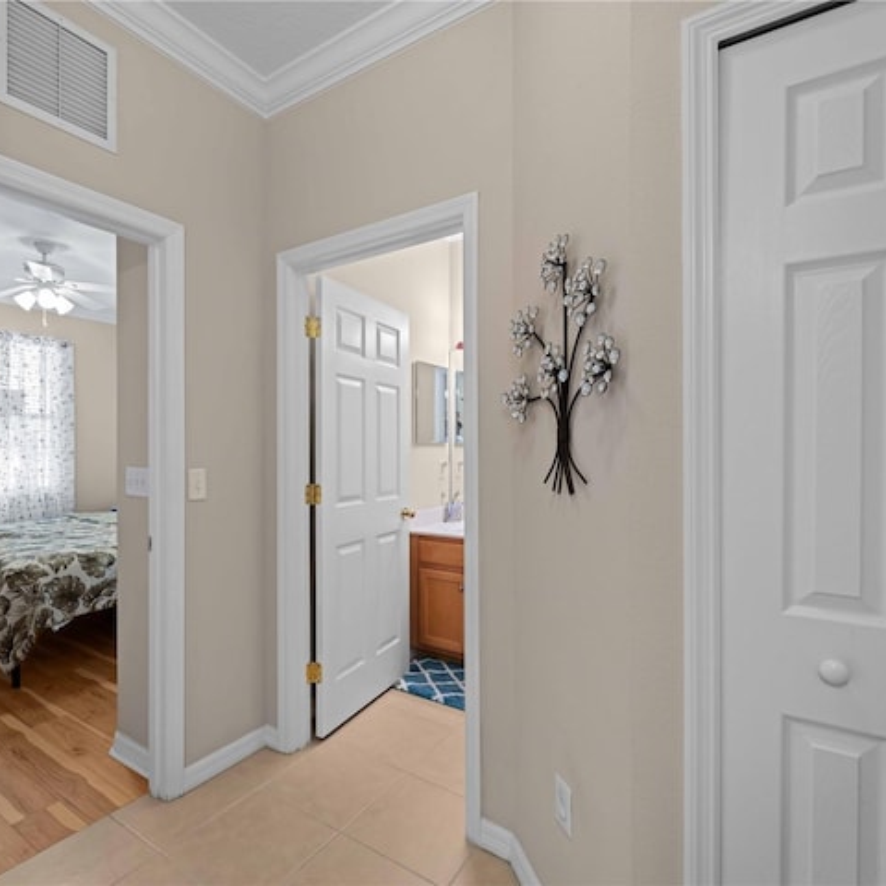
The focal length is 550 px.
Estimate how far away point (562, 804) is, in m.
1.422
